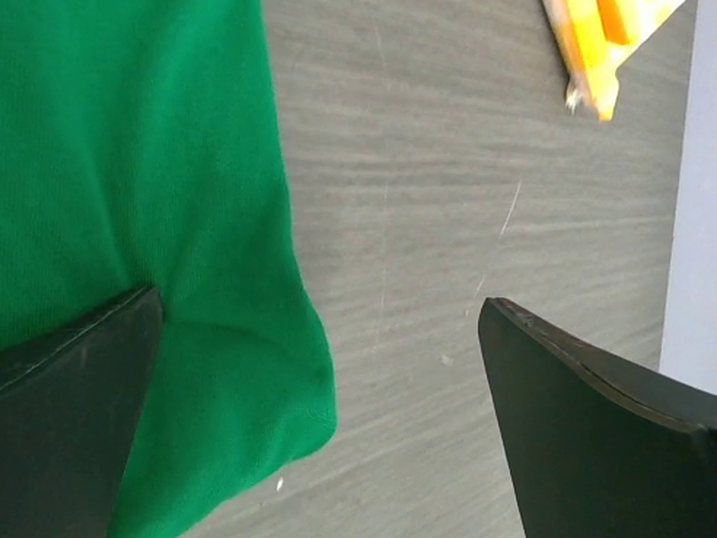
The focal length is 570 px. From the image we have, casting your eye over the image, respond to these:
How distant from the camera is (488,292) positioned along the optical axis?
274 millimetres

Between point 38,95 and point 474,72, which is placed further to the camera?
point 474,72

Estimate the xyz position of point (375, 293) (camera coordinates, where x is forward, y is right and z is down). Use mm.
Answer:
(219, 6, 9)

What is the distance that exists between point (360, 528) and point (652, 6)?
1.056 ft

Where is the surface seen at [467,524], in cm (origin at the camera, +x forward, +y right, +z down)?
(29.0, 5.3, 12.6)

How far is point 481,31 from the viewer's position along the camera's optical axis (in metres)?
0.243

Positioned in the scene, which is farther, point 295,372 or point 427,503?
point 427,503

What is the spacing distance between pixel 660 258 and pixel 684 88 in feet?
0.417

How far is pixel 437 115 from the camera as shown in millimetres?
230

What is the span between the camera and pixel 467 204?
25.3 centimetres

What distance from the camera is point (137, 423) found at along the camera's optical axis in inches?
5.68

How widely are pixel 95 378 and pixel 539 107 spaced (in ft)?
0.813

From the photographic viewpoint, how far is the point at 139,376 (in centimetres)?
13.6

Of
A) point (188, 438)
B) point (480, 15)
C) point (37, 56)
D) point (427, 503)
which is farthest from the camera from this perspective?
point (427, 503)

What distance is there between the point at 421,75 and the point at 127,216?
13.1 cm

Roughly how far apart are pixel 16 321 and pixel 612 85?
286 mm

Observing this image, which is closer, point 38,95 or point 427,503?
point 38,95

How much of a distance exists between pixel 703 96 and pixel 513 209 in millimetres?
282

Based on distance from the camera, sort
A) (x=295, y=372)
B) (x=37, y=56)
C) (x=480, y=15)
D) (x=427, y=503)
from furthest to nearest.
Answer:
1. (x=427, y=503)
2. (x=480, y=15)
3. (x=295, y=372)
4. (x=37, y=56)

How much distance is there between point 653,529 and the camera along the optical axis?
0.076 meters

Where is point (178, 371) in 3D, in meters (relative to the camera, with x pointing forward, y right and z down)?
(0.150, -0.048, 0.027)

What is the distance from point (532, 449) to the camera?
116 millimetres

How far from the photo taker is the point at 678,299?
18.67 inches
